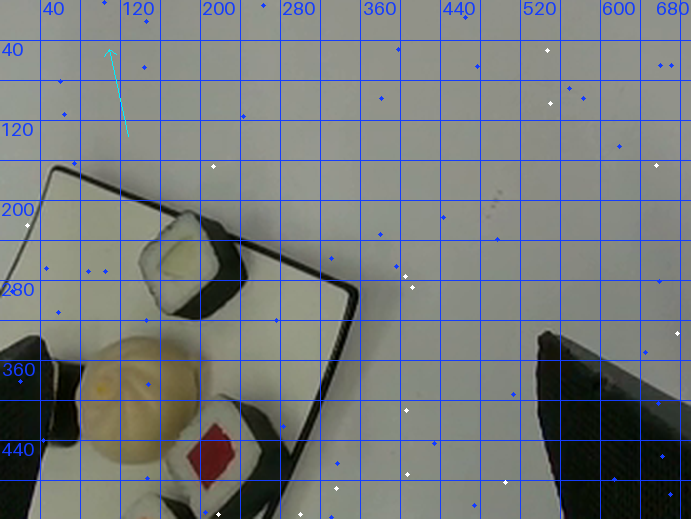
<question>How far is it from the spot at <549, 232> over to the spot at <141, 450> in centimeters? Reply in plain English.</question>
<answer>Estimated: 20.5 cm.</answer>
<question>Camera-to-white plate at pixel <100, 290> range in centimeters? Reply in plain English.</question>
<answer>Its depth is about 44.6 cm.</answer>
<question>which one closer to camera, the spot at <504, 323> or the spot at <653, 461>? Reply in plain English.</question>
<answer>The spot at <653, 461>, it seems.</answer>
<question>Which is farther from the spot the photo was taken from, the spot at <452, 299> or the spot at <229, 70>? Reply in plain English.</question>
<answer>The spot at <229, 70> is farther.</answer>
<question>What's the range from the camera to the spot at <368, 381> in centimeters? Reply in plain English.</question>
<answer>Close to 37.5 cm.</answer>
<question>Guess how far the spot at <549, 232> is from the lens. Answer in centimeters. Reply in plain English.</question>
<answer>Maybe 36.5 cm.</answer>
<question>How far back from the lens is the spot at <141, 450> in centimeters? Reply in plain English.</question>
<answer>Maybe 37.9 cm.</answer>
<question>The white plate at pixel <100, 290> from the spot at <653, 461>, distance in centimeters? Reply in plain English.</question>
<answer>Around 38.3 cm, point to point.</answer>
